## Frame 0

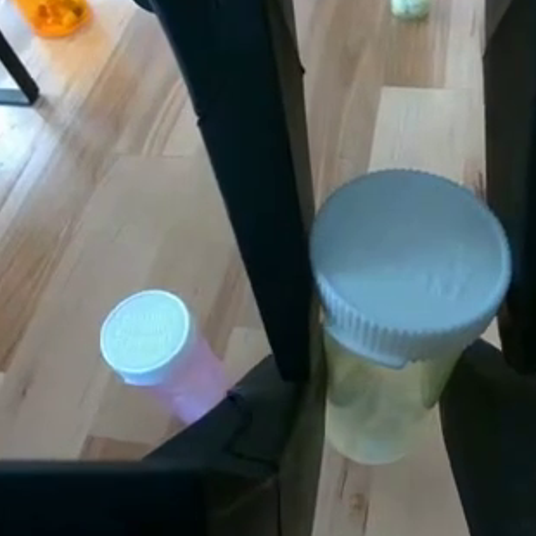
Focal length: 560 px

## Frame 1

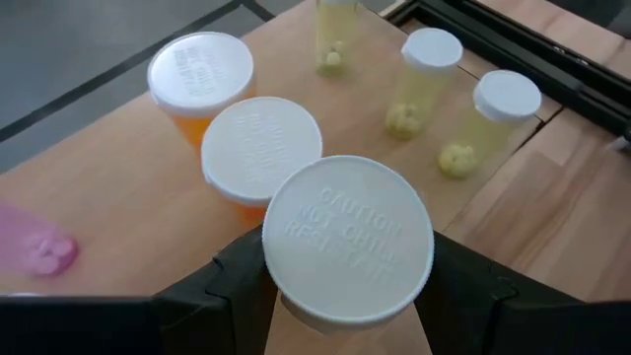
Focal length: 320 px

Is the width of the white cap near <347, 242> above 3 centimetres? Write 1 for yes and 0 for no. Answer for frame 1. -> 1
